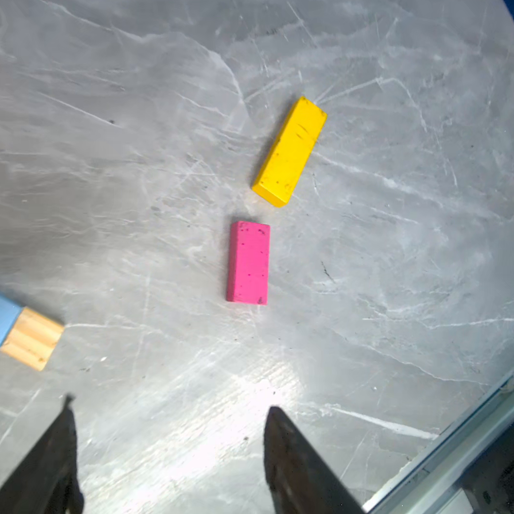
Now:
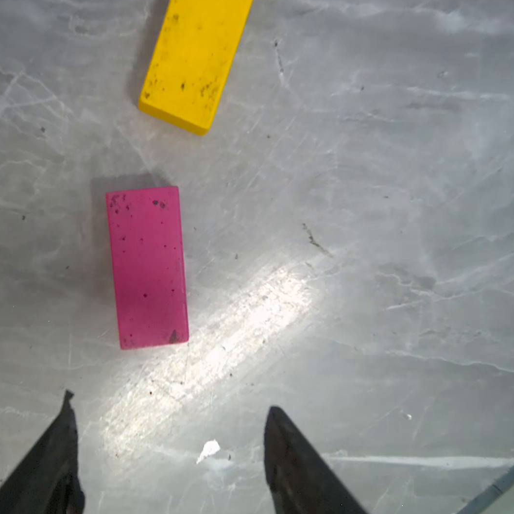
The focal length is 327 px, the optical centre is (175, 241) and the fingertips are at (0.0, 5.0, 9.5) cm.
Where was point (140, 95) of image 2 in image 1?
[258, 182]
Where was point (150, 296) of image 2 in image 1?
[251, 276]
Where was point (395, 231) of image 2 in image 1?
[366, 276]
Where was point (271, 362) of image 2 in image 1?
[301, 336]
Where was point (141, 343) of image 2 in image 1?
[243, 300]
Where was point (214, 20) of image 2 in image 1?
[293, 158]
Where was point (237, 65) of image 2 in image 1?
[299, 179]
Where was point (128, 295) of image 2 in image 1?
[240, 272]
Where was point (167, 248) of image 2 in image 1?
[262, 253]
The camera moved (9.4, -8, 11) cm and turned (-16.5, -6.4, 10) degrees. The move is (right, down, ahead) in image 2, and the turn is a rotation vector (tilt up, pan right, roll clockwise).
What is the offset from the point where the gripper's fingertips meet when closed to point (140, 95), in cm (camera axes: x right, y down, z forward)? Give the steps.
In image 1: (258, 182)
Lens distortion: small
Corrected for the turn = (258, 182) rotated by (16.5, 6.4, -10) degrees = (288, 53)
Disparity in x = 288 - 140 = 148 px
Pixels from centre = 288 - 175 = 113 px
Depth = (focal length * move right - pixels from centre * move ahead) / disparity = (327 * 9.4 - 113 * 11) / 148 = (3073.8 - 1243) / 148 = 1830.8 / 148 = 12.4 cm
Right of the camera: about -1.3 cm
Down from the camera: about -5.2 cm
From the fingertips = (right, down, depth) - fingertips = (-1.3, -5.2, 12.4) - (0.0, 5.0, 9.5) = (-1.3, -10.2, 2.9) cm
Would closing now pinch that exact spot? no
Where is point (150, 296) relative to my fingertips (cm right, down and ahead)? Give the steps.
In image 1: (251, 276)
Lens distortion: small
Corrected for the turn = (251, 276) rotated by (16.5, 6.4, -10) degrees = (289, 163)
Disparity in x = 289 - 150 = 139 px
Pixels from centre = 289 - 175 = 114 px
Depth = (focal length * move right - pixels from centre * move ahead) / disparity = (327 * 9.4 - 114 * 11) / 139 = (3073.8 - 1254) / 139 = 1819.8 / 139 = 13.1 cm
Right of the camera = (x - centre x) * depth / focal length = (150 - 175) * 13.1 / 327 = -1.0 cm
Down from the camera = (y - centre y) * depth / focal length = (296 - 241) * 13.1 / 327 = 2.2 cm
From the fingertips = (right, down, depth) - fingertips = (-1.0, 2.2, 13.1) - (0.0, 5.0, 9.5) = (-1.0, -2.8, 3.6) cm
Would closing now pinch that exact spot? no
